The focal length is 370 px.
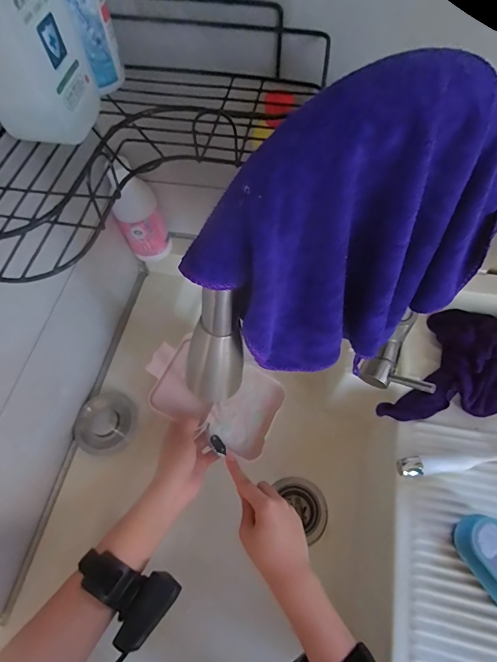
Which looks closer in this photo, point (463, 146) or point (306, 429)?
point (463, 146)

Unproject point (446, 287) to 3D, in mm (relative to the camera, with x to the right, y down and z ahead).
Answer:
(168, -37, 317)

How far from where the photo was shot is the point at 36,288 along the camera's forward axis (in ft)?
1.315

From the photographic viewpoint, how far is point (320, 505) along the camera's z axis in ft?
2.013

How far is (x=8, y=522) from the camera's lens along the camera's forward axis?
1.335ft

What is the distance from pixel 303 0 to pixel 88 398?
0.504 meters

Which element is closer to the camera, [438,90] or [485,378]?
[438,90]

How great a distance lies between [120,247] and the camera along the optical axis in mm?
564

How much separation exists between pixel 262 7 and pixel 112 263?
357 mm

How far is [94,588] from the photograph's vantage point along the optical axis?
0.353 meters

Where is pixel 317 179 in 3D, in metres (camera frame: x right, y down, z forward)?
(0.033, -0.072, 0.180)

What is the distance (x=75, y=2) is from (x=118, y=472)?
49.5 cm

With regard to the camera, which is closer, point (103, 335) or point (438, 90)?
point (438, 90)

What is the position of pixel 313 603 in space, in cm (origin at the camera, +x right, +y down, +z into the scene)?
(6.4, 27.0, 35.6)

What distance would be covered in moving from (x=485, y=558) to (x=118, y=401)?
0.470 metres

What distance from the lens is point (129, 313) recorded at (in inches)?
23.76

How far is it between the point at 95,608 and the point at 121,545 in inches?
2.19

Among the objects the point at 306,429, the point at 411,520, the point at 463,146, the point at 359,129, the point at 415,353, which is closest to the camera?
the point at 359,129

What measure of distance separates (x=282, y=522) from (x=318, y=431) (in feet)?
1.022

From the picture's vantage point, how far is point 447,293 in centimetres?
32.5

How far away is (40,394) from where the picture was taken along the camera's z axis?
0.428m

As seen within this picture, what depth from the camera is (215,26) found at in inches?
13.78

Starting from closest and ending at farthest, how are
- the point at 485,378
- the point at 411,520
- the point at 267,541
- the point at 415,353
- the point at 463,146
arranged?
the point at 463,146
the point at 267,541
the point at 411,520
the point at 485,378
the point at 415,353
